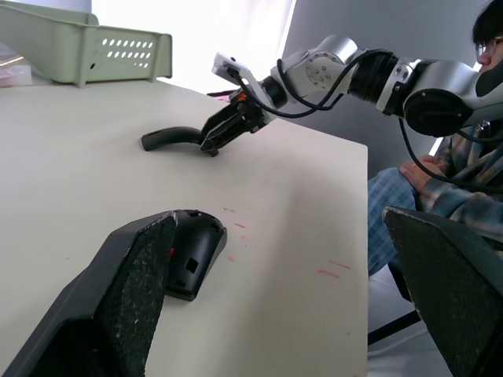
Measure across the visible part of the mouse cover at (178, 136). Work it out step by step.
Physical span ≈ 8.3 cm
Edges: (141, 142), (200, 133)
Apparent span = √((200 − 141)² + (142 − 133)²) = 60 px
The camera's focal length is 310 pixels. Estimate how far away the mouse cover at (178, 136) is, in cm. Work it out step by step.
Depth = focal length × physical span / apparent span = 310 × 8.3 / 60 = 42.9 cm
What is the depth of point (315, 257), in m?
0.30
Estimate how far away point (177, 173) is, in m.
0.38
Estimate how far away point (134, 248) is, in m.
0.07
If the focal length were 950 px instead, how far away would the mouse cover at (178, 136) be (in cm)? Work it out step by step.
Depth = focal length × physical span / apparent span = 950 × 8.3 / 60 = 131.4 cm
